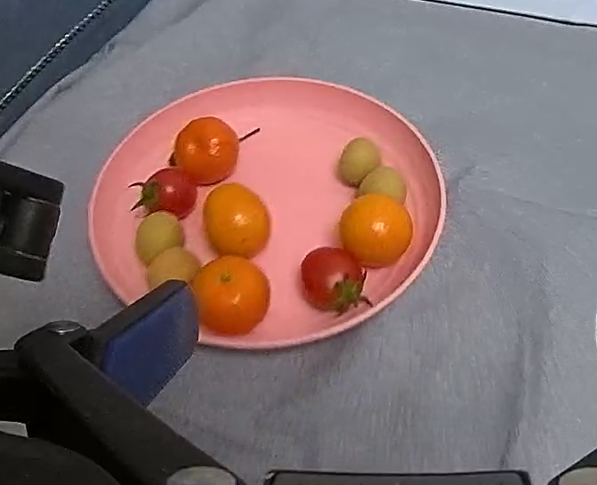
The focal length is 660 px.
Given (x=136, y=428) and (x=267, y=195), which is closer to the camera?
(x=136, y=428)

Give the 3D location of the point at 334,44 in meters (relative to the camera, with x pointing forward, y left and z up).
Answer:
(0.496, -0.026, 0.151)

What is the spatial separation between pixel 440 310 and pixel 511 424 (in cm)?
7.2

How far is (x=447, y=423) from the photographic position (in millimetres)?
297

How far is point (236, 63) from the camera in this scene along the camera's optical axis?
18.96 inches

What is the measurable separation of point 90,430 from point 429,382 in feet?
0.85

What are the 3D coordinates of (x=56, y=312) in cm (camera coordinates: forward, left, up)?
(34.9, 13.3, -4.1)

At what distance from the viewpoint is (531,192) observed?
1.258 feet

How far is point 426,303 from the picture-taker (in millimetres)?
341

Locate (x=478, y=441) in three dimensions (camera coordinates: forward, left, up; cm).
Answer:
(28.8, -7.9, -9.3)

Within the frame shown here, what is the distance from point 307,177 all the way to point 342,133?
1.63 inches

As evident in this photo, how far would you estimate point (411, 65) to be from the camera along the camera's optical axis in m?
0.47

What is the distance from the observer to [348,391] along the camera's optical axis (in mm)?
314

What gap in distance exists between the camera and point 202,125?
392mm

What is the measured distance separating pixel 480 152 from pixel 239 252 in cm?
16.9

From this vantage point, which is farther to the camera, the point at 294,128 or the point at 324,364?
the point at 294,128

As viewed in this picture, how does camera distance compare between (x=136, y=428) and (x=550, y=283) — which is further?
(x=550, y=283)

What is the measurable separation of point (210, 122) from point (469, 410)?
0.22m

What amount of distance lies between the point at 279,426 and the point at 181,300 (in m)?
0.19

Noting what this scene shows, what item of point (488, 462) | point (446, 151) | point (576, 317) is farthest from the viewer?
point (446, 151)

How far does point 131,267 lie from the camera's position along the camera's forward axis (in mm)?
362

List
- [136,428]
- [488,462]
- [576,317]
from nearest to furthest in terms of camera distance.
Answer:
[136,428] → [488,462] → [576,317]

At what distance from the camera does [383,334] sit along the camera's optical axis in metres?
0.33
